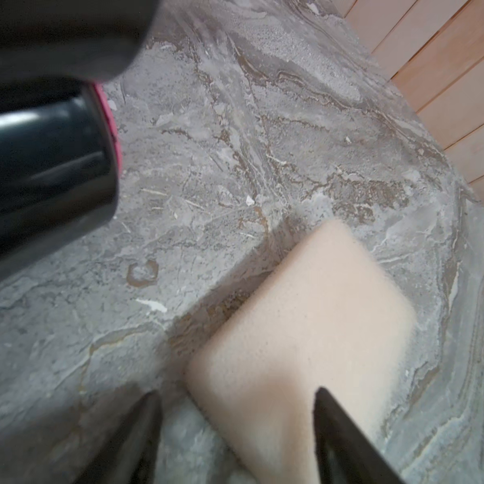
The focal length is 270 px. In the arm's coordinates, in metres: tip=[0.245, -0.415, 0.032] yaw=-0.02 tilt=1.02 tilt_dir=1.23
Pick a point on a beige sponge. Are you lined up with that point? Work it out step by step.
Beige sponge: pixel (322, 328)
Where the gripper would land, going straight down: (236, 401)
Gap right in the picture ≈ 0.036 m
Gap up in the picture ≈ 0.026 m
Picture right, in the arm's axes = (cos(yaw), sin(yaw)) = (cos(-0.02), sin(-0.02)) = (1.000, -0.020)
Picture up, in the arm's axes = (-sin(yaw), cos(yaw)) = (0.020, 1.000)
Move = gap right × picture right + gap up × picture up = 0.036 × (1.000, -0.020) + 0.026 × (0.020, 1.000) = (0.037, 0.025) m
New position = tip + move = (0.245, -0.415) + (0.037, 0.025) = (0.282, -0.390) m
Length of the move = √(0.037² + 0.025²) = 0.045 m
Lined up (within 0.02 m)? 0.045 ≥ 0.02, so no
